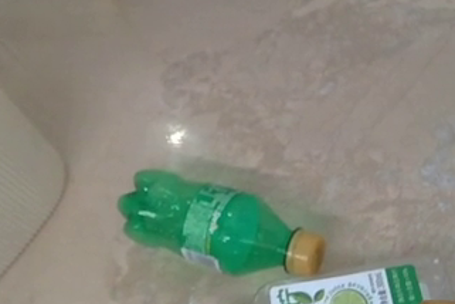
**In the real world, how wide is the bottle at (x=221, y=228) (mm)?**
Something like 57mm.

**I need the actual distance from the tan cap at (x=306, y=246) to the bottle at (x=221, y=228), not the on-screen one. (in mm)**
Around 59mm, point to point.

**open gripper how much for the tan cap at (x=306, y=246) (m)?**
Just about 0.023m.

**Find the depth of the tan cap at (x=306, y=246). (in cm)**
Maybe 37.3cm.

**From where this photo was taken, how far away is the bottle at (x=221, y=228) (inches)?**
Roughly 15.4in from the viewpoint.

